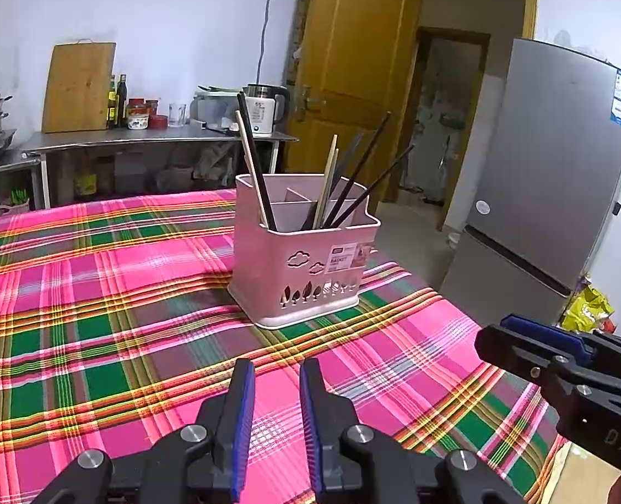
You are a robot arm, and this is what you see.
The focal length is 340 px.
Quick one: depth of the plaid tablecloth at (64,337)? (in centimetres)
26.5 centimetres
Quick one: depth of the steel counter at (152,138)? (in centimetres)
116.4 centimetres
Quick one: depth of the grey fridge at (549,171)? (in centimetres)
89.9 centimetres
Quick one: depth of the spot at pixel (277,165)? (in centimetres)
171.6 centimetres
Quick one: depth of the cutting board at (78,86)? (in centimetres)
114.7 centimetres
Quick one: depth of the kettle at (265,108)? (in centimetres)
137.9 centimetres
